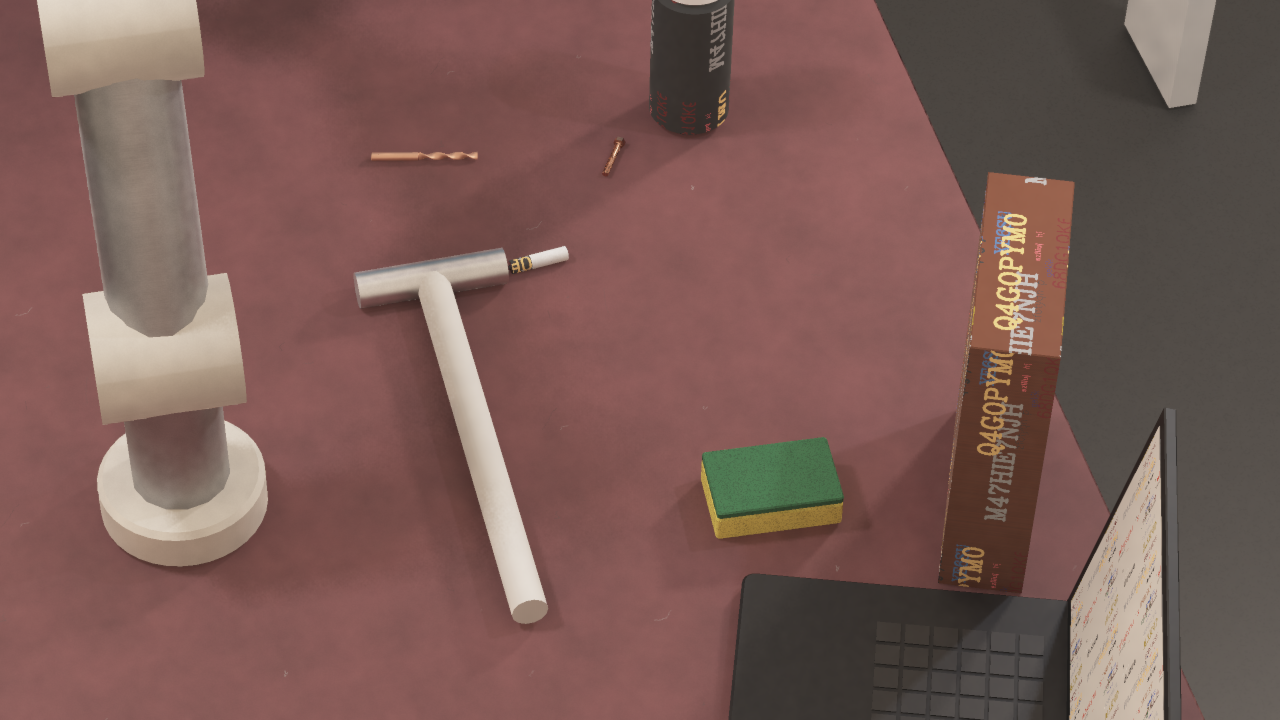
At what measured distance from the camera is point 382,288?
237.4 cm

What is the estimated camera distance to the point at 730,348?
2.37 m

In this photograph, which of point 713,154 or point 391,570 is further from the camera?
point 713,154

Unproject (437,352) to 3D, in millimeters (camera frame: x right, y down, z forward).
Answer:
(-144, -5, 2339)

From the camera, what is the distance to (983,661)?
7.105ft

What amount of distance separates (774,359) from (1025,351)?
1.130ft

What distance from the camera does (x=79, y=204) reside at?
8.063 ft

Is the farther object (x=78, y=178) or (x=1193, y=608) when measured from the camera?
(x=1193, y=608)

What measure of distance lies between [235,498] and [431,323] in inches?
8.60

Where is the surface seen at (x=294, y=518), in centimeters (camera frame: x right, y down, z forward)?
(-23.7, 10.9, 225.5)

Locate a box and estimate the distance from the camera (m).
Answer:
(1007, 381), 2.070 m

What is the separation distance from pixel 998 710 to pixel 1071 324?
158.8 cm

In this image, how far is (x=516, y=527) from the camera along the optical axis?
7.289 ft

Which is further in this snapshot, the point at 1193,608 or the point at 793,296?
the point at 1193,608

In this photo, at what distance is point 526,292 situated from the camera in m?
2.40

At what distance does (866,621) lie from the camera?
86.13 inches

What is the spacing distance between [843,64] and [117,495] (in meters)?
0.70

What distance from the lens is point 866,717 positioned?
2.13 meters
